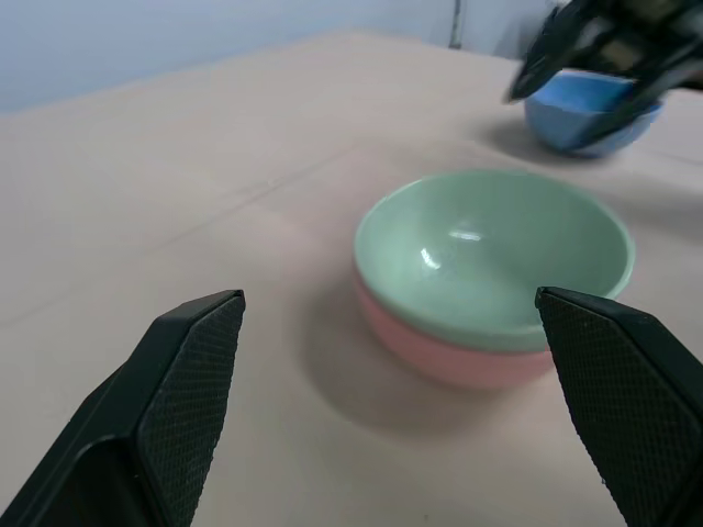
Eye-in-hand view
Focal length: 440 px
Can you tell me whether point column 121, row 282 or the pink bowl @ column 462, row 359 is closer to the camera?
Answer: pink bowl @ column 462, row 359
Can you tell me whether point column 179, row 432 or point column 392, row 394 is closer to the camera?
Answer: point column 179, row 432
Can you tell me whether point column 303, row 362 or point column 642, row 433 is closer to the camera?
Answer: point column 642, row 433
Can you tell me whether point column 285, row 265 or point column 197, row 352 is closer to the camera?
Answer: point column 197, row 352
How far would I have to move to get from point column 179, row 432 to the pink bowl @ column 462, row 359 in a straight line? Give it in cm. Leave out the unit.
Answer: 14.4
